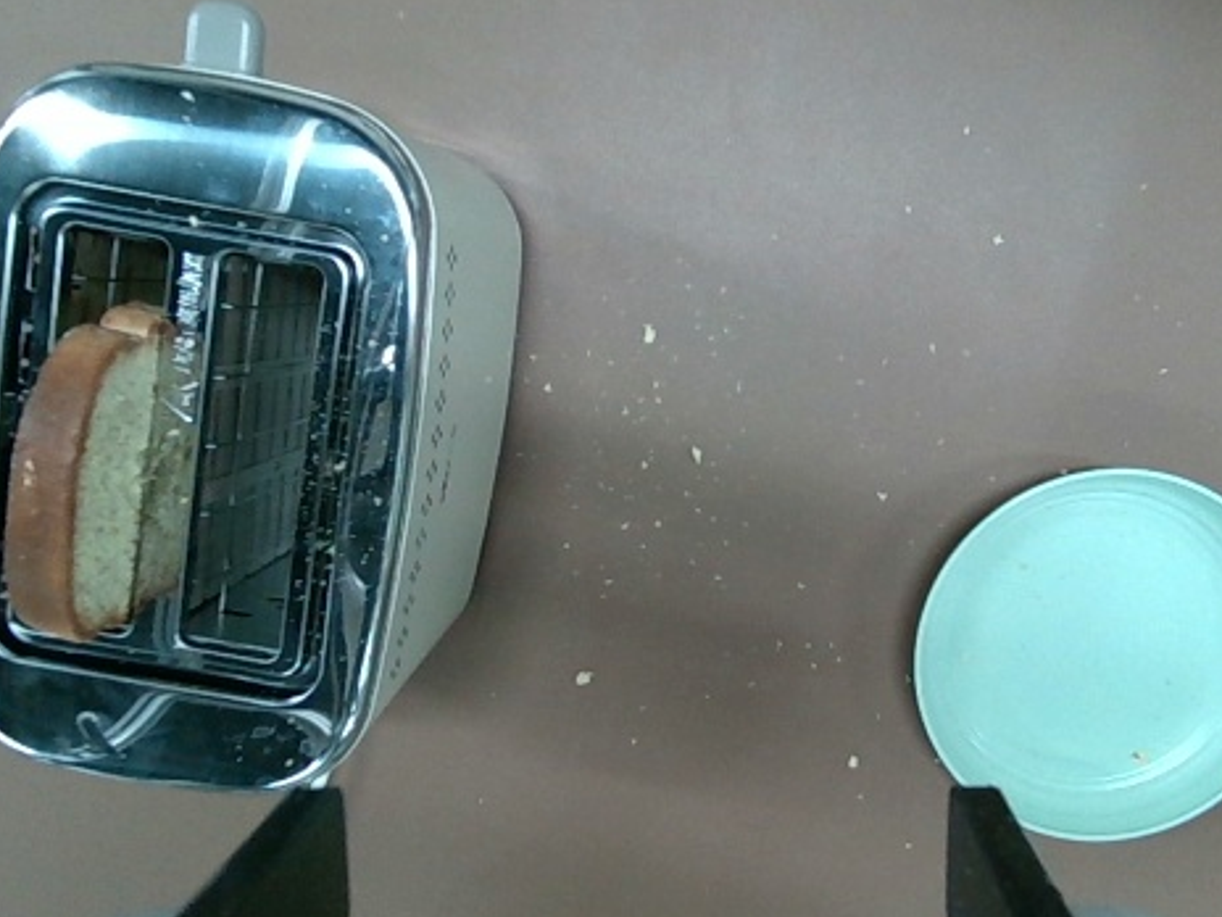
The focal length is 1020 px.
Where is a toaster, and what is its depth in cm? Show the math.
Position in the image: (327, 259)
Edges: (189, 784), (267, 80)
Apparent size = √((267 - 189)² + (784 - 80)²) = 708 px
Actual size ≈ 24.5 cm
Depth = focal length · actual size / apparent size = 1020 · 24.5 / 708 = 35.3 cm
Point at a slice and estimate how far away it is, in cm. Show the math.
Position in the image: (101, 465)
Edges: (87, 640), (114, 309)
Apparent size = √((114 - 87)² + (640 - 309)²) = 332 px
Actual size ≈ 10.6 cm
Depth = focal length · actual size / apparent size = 1020 · 10.6 / 332 = 32.6 cm
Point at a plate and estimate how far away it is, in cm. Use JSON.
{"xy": [1112, 628], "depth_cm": 53.3}
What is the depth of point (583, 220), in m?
0.512
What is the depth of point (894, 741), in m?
0.548
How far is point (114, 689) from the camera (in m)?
0.352
